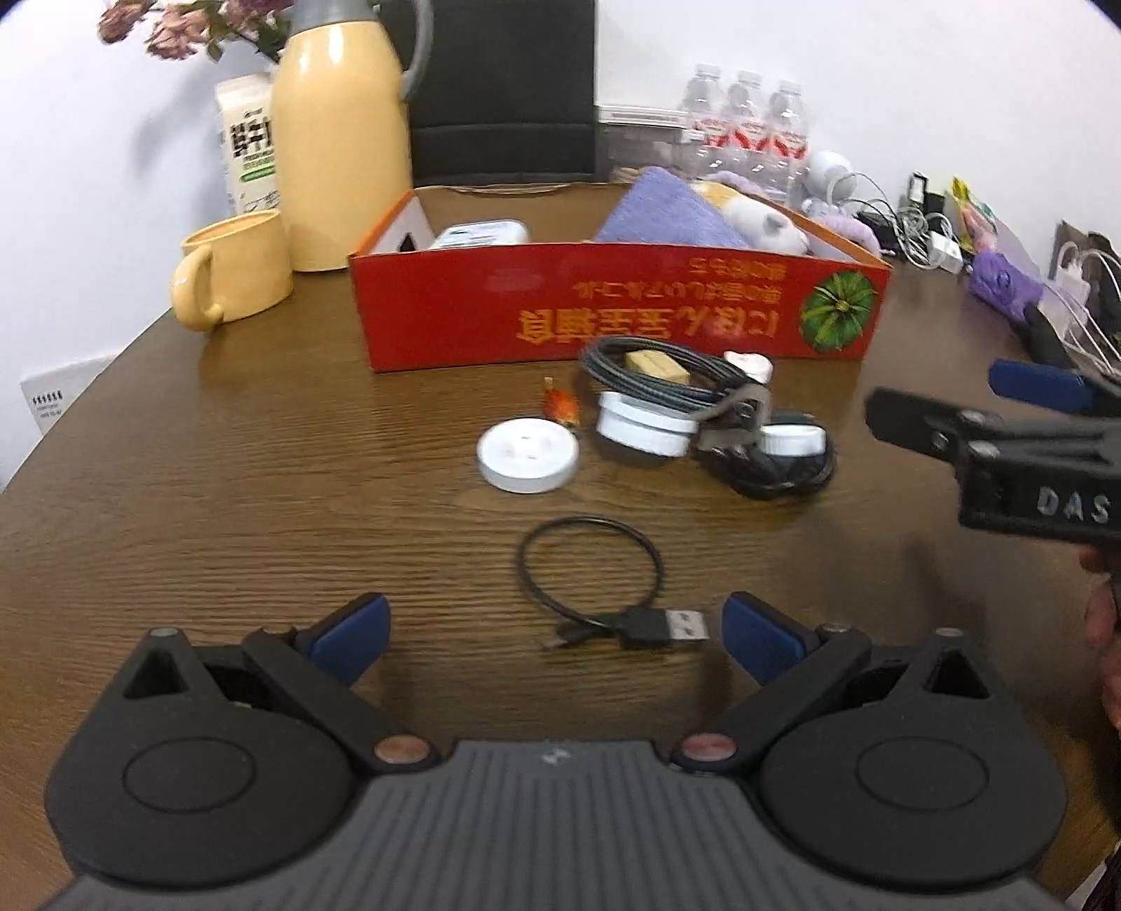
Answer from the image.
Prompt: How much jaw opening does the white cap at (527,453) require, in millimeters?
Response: 41 mm.

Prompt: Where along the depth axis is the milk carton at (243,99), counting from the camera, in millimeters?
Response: 382 mm.

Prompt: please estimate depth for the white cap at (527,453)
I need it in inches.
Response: 8.3 in.

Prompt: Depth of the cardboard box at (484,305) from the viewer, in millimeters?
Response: 260 mm.

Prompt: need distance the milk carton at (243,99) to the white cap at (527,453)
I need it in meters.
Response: 0.538 m.

